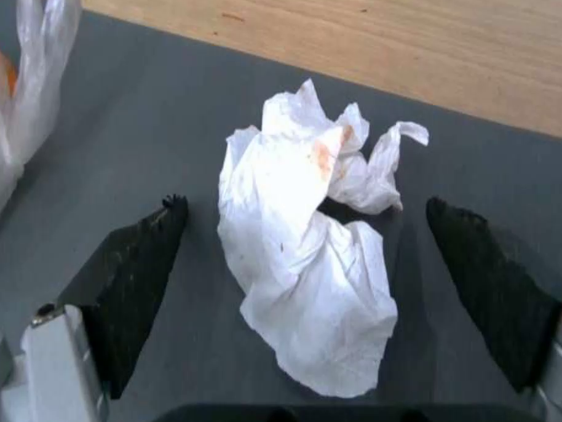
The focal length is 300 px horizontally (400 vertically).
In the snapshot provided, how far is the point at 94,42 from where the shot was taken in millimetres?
143

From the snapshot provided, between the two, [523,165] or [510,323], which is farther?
[523,165]

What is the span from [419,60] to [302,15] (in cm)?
6.7

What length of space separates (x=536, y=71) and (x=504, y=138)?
2.10 inches

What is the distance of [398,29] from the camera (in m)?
0.17

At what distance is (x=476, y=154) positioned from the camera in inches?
5.58

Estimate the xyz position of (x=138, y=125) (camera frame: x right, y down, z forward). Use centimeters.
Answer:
(-6.1, -2.8, 12.9)

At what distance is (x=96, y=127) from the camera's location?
0.13 m

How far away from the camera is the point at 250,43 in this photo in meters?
0.15

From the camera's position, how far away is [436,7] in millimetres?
182

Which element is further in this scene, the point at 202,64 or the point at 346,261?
the point at 202,64

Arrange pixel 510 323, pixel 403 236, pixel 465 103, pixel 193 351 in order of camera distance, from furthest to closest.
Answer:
pixel 465 103, pixel 403 236, pixel 193 351, pixel 510 323

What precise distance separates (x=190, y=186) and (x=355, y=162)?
0.07m

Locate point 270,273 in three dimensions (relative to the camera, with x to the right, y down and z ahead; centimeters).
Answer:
(-0.3, 1.5, 9.8)

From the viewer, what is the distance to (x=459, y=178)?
0.14 metres

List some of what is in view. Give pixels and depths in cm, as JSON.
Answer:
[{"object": "crumpled white tissue", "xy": [310, 245], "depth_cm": 9.2}]

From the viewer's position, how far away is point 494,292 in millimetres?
86
